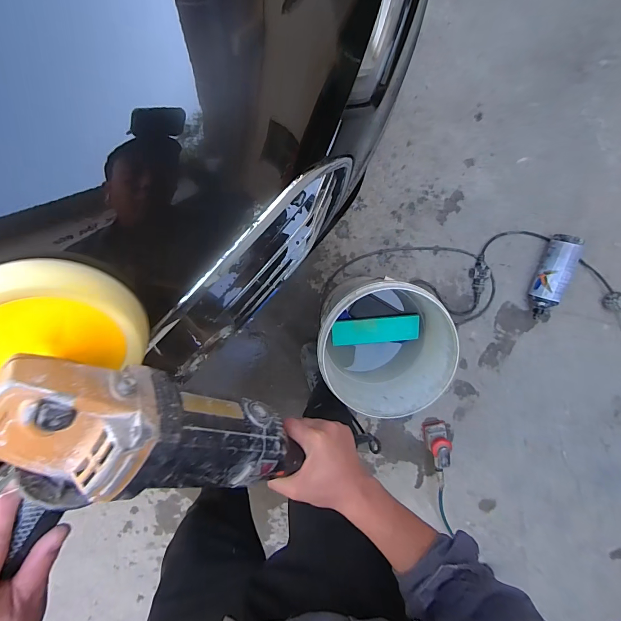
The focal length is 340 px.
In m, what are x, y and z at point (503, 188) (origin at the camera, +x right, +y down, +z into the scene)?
(0.622, -0.394, 1.099)

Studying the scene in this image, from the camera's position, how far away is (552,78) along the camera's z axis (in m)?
1.02

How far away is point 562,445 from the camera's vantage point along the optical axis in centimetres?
134.6

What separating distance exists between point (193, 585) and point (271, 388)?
0.60m

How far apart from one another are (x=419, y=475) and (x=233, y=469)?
1224 mm

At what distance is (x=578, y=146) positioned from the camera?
3.491ft

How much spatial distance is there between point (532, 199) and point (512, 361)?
55.9 centimetres

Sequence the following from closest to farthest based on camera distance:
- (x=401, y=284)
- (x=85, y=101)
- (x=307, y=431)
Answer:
(x=307, y=431) → (x=401, y=284) → (x=85, y=101)

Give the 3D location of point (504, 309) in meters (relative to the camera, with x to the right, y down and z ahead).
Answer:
(0.681, -0.005, 1.199)

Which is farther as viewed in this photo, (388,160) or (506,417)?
(506,417)

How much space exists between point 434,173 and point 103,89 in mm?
1019

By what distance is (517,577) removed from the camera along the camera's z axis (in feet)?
4.66

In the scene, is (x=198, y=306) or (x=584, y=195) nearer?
(x=198, y=306)

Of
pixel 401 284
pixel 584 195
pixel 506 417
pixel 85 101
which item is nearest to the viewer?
pixel 401 284

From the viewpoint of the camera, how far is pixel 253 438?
335mm

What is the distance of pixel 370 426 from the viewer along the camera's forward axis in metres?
1.27

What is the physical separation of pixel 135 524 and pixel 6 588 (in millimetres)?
1291

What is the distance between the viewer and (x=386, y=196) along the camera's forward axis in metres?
1.09

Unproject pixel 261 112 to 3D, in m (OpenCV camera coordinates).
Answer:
(-0.077, -0.311, 0.537)

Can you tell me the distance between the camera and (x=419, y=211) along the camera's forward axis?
3.632ft

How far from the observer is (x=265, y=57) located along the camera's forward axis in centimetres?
50.3

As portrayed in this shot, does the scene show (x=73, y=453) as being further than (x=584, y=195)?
No

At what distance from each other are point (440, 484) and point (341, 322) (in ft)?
2.60
